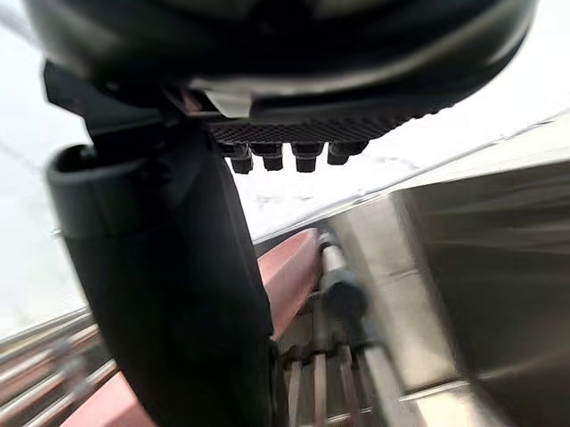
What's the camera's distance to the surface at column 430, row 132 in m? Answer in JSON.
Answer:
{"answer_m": 0.389}
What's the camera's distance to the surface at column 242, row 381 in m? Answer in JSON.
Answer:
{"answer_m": 0.065}
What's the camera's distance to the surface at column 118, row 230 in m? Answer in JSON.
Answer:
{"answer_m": 0.046}
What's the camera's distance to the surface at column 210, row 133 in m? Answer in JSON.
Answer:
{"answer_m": 0.064}
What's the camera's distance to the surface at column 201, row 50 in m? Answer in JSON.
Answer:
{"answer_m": 0.043}
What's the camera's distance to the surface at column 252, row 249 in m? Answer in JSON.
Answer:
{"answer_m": 0.075}
